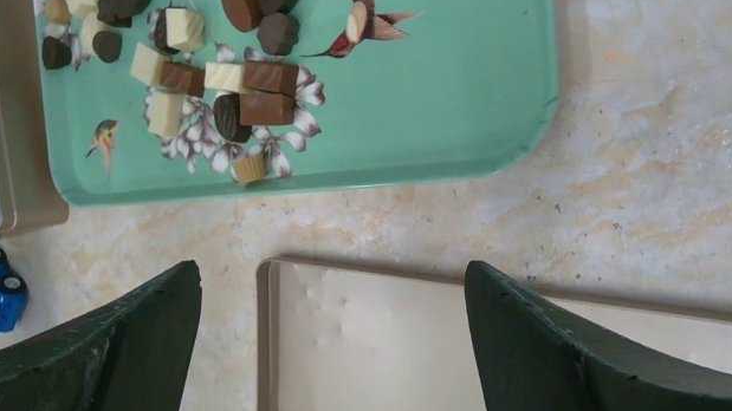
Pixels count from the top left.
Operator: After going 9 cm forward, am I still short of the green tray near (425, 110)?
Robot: yes
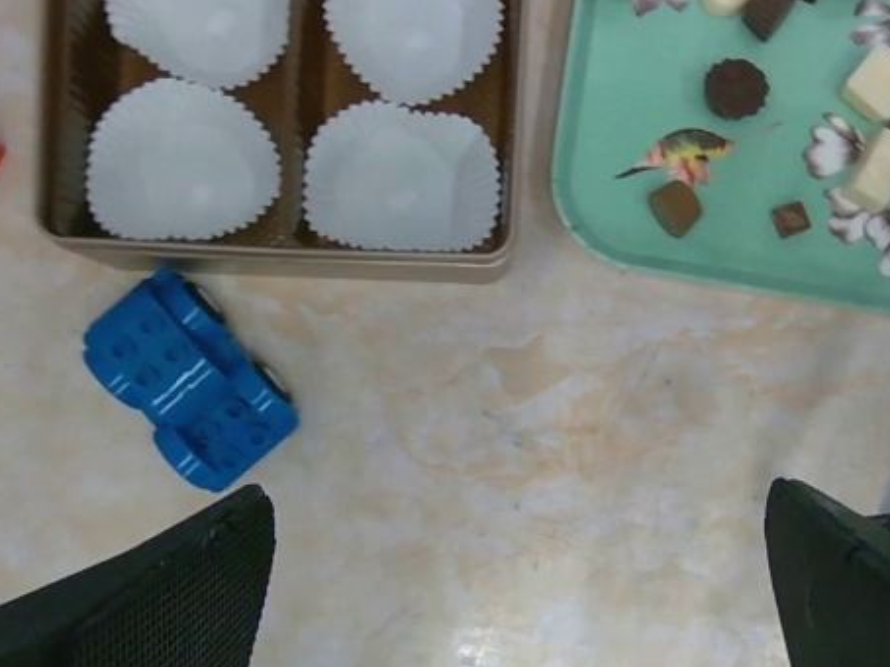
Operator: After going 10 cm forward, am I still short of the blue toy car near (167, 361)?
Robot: yes
